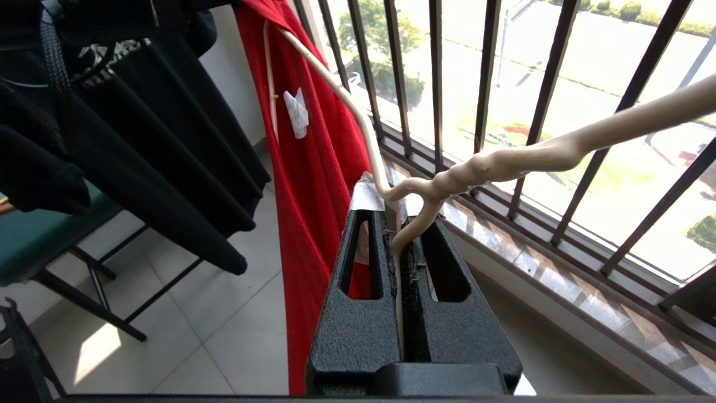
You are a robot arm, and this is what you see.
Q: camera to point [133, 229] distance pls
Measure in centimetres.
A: Roughly 183.5 centimetres.
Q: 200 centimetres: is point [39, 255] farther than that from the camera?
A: Nope.
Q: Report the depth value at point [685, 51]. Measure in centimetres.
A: Roughly 49.4 centimetres.
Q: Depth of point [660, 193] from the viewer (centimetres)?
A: Roughly 66.6 centimetres.
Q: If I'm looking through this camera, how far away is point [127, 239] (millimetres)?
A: Roughly 1789 millimetres.
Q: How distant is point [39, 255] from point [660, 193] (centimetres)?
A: Roughly 156.2 centimetres.
